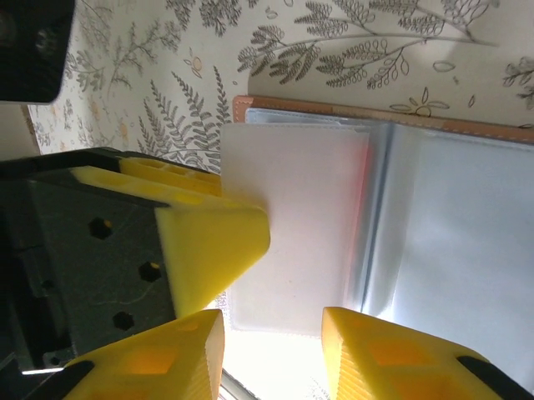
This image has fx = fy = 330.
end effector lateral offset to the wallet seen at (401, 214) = 0.047 metres right.
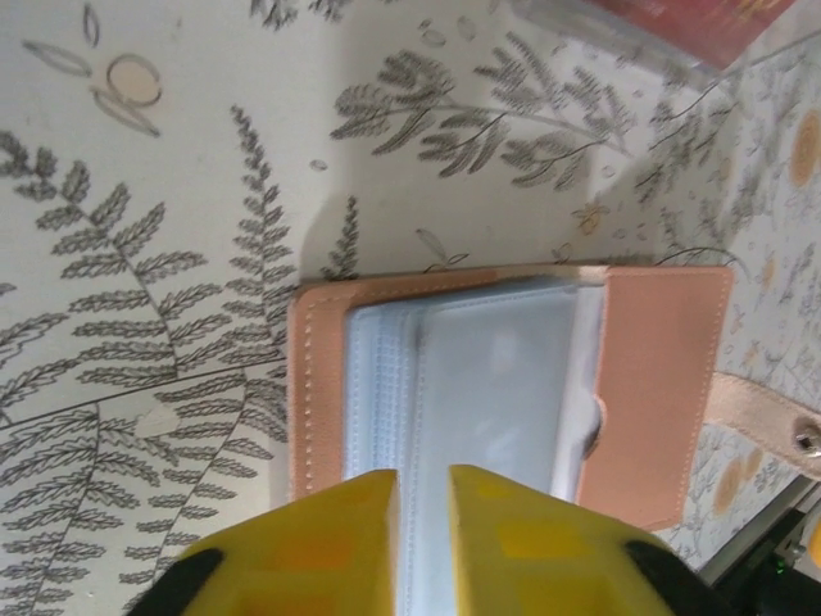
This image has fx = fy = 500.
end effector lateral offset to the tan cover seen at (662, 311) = 0.077 metres right.
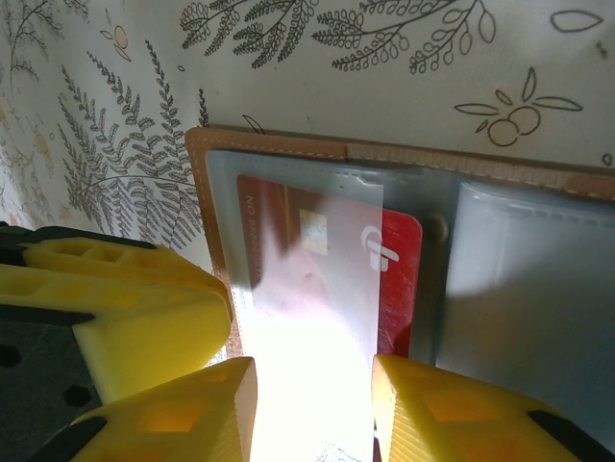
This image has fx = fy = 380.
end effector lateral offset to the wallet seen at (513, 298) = 0.039 metres right.
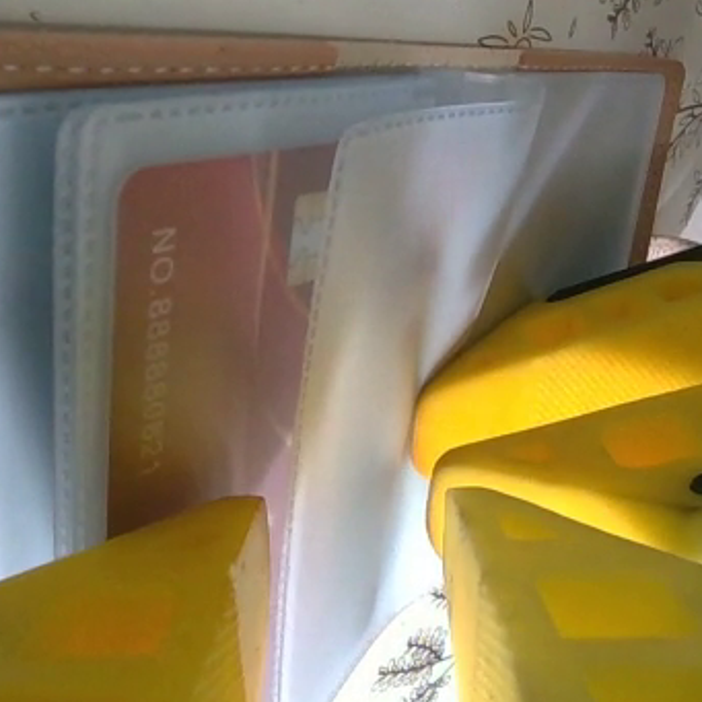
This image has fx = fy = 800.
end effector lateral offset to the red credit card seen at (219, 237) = 0.015 metres left.
